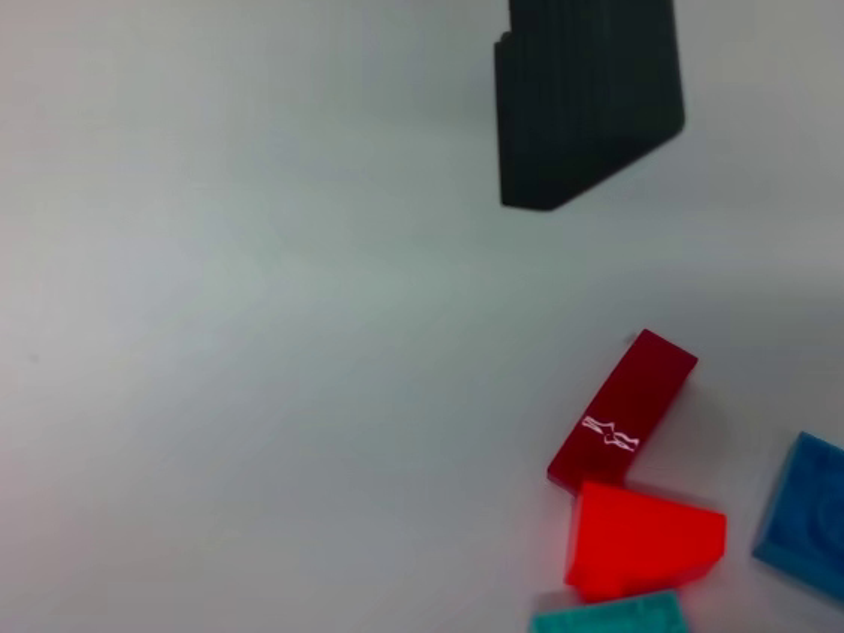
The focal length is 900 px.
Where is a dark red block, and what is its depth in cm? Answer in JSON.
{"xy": [623, 410], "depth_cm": 21.9}
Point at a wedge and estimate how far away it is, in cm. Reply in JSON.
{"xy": [645, 537], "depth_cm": 19.7}
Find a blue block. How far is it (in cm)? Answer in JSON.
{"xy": [817, 521], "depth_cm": 20.4}
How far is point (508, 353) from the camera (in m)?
0.241
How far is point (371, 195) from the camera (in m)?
0.273
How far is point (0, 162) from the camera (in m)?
0.278
